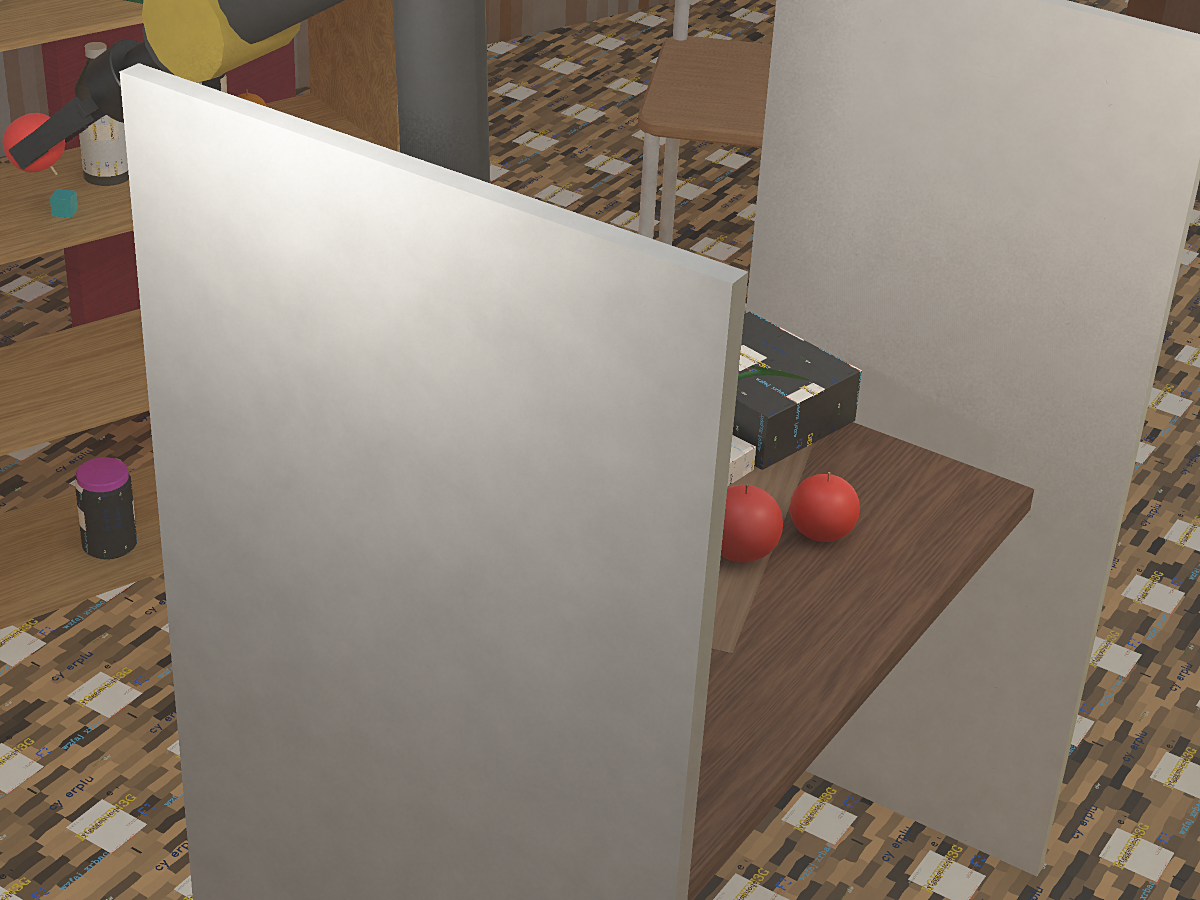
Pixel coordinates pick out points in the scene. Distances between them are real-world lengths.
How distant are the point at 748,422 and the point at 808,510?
15.7 cm

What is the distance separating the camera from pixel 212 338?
1.589 meters

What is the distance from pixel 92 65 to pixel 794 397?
2.523 ft

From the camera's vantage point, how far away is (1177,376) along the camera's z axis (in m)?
3.899

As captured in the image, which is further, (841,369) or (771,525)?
(841,369)

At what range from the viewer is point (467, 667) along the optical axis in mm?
1596

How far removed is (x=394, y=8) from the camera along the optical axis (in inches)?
66.67

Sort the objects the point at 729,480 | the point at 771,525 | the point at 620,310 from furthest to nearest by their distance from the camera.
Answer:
the point at 729,480, the point at 771,525, the point at 620,310

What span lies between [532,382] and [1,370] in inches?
75.79

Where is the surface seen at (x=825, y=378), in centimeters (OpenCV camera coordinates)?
(23.5, -7.5, 215.1)

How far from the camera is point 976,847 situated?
2815 mm

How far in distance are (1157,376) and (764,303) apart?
154.8 cm

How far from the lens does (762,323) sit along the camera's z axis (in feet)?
7.353

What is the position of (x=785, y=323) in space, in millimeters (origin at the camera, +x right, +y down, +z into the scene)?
(234, -159, 2595)

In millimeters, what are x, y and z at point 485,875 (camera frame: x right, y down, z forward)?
(-95, 352, 1703)

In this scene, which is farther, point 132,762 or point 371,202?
point 132,762

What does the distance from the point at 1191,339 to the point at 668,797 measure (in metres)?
2.761

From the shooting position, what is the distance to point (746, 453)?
2091 millimetres

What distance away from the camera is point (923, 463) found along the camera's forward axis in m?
2.143

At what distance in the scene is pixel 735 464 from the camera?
2083mm

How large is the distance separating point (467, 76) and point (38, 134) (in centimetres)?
53.5

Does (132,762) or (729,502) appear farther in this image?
(132,762)

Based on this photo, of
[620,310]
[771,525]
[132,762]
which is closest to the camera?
[620,310]
